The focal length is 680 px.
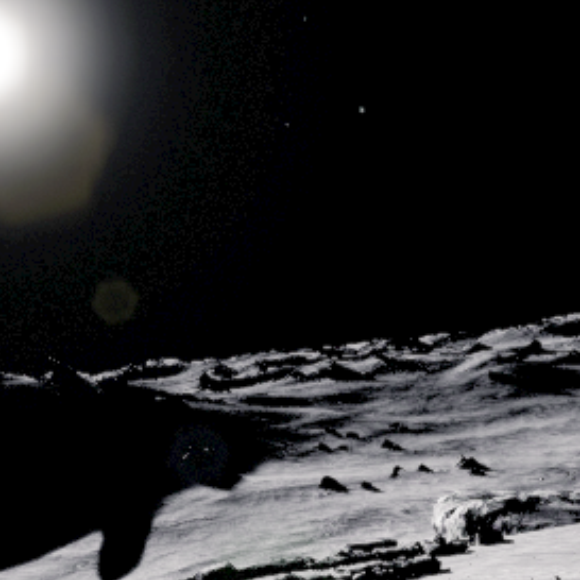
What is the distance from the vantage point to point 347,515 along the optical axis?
52576 mm

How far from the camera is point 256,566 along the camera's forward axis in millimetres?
18168

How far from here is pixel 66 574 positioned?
4649cm

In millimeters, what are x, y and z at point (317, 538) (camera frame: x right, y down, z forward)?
(1559, 17432, 45685)

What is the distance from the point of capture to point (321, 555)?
39.8 metres

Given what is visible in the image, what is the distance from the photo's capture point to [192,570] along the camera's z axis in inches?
1638

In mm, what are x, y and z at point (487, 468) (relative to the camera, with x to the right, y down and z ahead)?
(19465, 19595, 74181)

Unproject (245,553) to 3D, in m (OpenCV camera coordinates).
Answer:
(-3.19, 18.17, 44.05)

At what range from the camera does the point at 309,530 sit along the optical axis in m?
48.8

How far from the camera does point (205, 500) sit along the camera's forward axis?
64883mm

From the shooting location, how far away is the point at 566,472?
6585 centimetres

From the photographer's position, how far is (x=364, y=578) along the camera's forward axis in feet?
29.2
